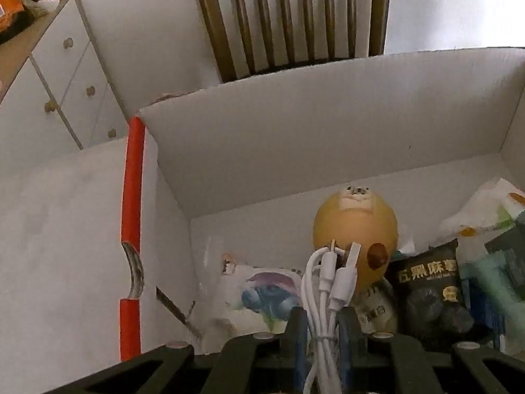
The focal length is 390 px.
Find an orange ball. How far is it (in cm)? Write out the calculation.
Position in the image: (356, 215)
Edges: (325, 201), (388, 262)
Size in the image = √((388 - 325)² + (262 - 201)²) = 88 px
Real size ≈ 4.8 cm
Distance from the camera = focal length × real size / size in the image = 390 × 4.8 / 88 = 21.3 cm
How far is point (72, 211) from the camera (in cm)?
30.5
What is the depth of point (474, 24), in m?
1.012
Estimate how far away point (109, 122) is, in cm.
85.9
